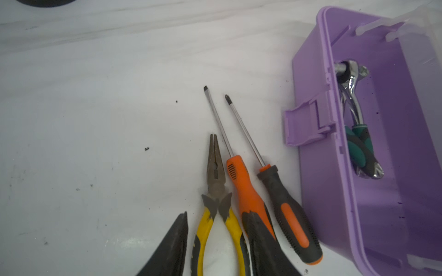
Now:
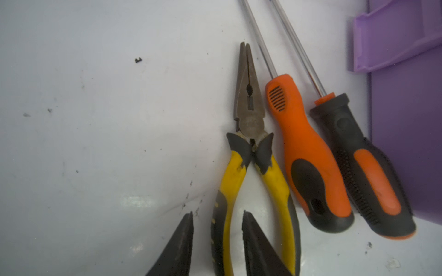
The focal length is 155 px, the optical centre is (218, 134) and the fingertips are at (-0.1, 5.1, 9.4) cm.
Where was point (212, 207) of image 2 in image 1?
[191, 247]
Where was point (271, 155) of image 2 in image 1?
[229, 208]
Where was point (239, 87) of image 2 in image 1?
[209, 164]
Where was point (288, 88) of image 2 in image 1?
[238, 165]
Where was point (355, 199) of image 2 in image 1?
[286, 237]
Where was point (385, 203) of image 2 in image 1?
[300, 239]
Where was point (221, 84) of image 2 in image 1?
[199, 160]
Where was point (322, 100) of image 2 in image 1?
[263, 169]
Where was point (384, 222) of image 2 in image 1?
[302, 252]
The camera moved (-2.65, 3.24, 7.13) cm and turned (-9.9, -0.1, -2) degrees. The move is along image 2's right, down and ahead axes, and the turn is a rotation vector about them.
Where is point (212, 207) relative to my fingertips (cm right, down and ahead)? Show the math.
Match in image 1: (191, 247)
Lens distortion: small
With the camera's turn undone = (191, 247) rotated by (9.9, 0.1, 2) degrees = (191, 209)
Parallax in x = 191 - 212 = -21 px
Pixels from centre = 191 - 218 = -27 px
Depth = (focal length × move right - pixels from centre × move ahead) / parallax = (155 × (-2.65) - (-27) × 7.13) / (-21) = (-410.75 - (-192.51)) / (-21) = -218.24 / (-21) = 10.4 cm
Right of the camera ≈ -0.4 cm
Down from the camera ≈ 4.6 cm
From the fingertips = (right, down, depth) - fingertips = (-0.4, 4.6, 10.4) - (-0.1, 5.1, 9.4) = (-0.3, -0.5, 1.0) cm
Would the fingertips close on that exact spot? maybe
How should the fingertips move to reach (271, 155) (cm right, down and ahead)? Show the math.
Match in image 1: (229, 208)
Lens distortion: small
With the camera's turn undone = (229, 208) rotated by (9.9, 0.1, 2) degrees = (227, 178)
Parallax in x = 227 - 271 = -44 px
Pixels from centre = 227 - 218 = 9 px
Depth = (focal length × move right - pixels from centre × move ahead) / parallax = (155 × (-2.65) - 9 × 7.13) / (-44) = (-410.75 - 64.17) / (-44) = -474.92 / (-44) = 10.8 cm
Right of the camera = (x - centre x) × depth / focal length = (271 - 218) × 10.8 / 155 = 3.7 cm
Down from the camera = (y - centre y) × depth / focal length = (155 - 134) × 10.8 / 155 = 1.5 cm
From the fingertips = (right, down, depth) - fingertips = (3.7, 1.5, 10.8) - (-0.1, 5.1, 9.4) = (3.8, -3.6, 1.4) cm
Would the fingertips close on that exact spot? no
